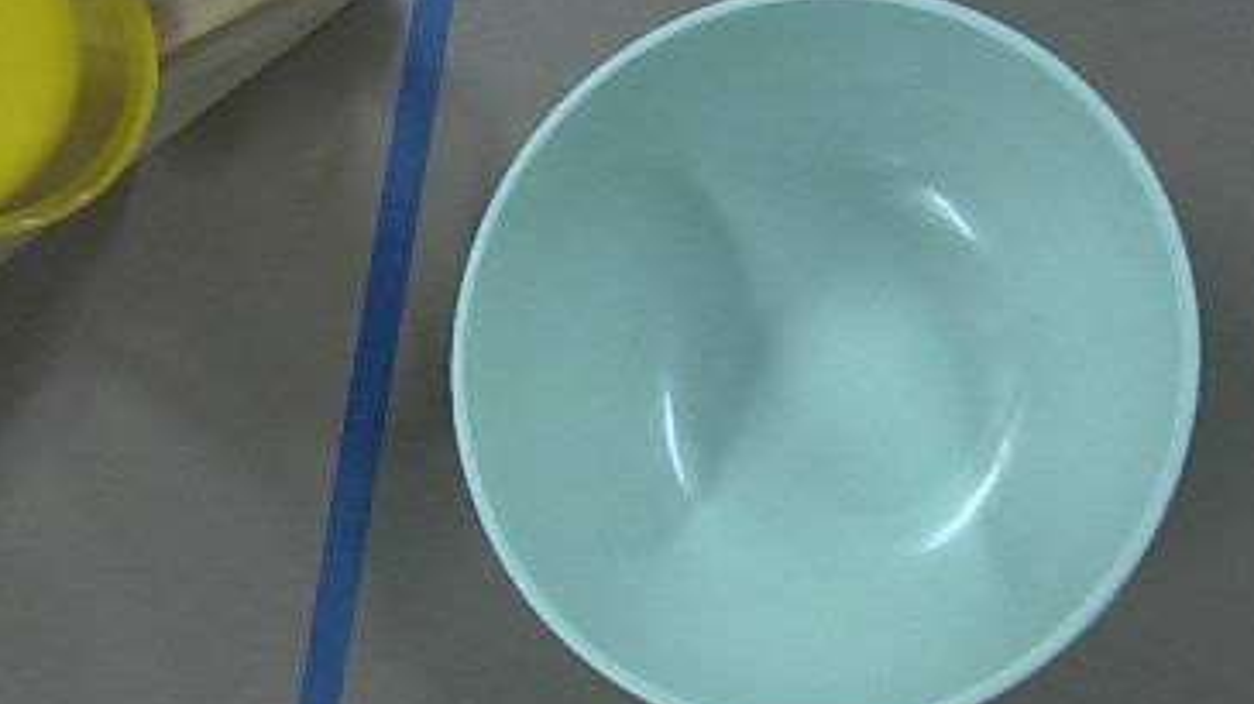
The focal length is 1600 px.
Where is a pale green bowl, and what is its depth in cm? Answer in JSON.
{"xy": [829, 345], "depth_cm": 33.5}
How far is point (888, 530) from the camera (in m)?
0.325
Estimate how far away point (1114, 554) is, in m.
0.266
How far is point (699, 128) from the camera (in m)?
0.319
